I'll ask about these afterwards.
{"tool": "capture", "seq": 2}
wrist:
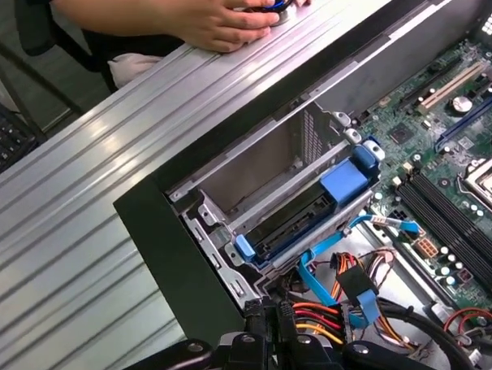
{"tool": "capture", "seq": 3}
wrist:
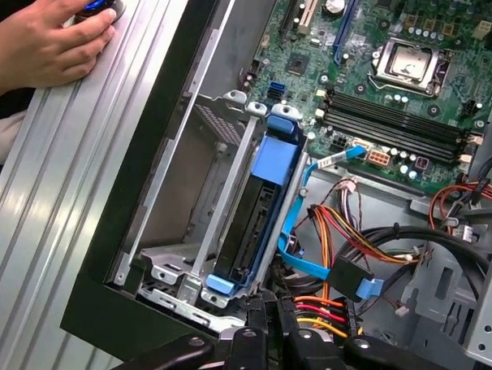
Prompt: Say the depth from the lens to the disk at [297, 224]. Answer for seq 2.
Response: Estimated at 22.6 centimetres.

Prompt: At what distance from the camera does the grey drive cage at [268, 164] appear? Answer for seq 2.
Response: The grey drive cage at [268, 164] sits about 34.9 centimetres away.

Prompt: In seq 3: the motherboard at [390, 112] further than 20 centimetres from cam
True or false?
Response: true

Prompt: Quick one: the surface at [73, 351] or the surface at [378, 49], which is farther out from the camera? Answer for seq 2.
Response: The surface at [73, 351], I'd say.

